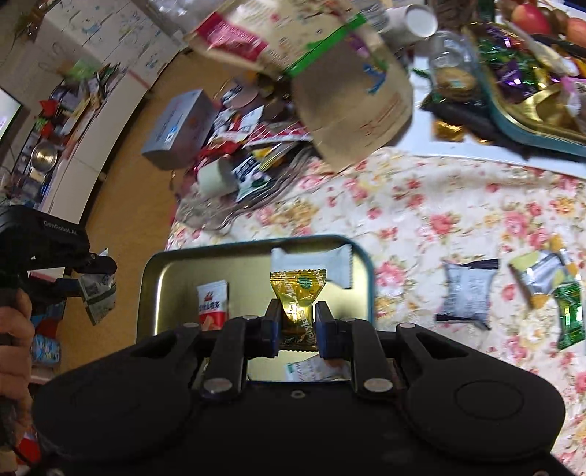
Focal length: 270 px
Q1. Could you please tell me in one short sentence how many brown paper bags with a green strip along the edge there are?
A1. There is one brown paper bag with a green strip.

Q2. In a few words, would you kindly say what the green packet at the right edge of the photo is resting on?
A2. On the floral cloth

Q3. Of the red-and-white sachet at (212, 304) and the floral tablecloth at (457, 204), which is a longer way from the camera?
A3. red-and-white sachet

Q4. Along the viewing direction, how far away is the gold foil-wrapped candy at (297, 297) in m? Leave out the unit.
A4. 0.135

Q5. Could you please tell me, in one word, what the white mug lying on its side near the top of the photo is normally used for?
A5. Drinking

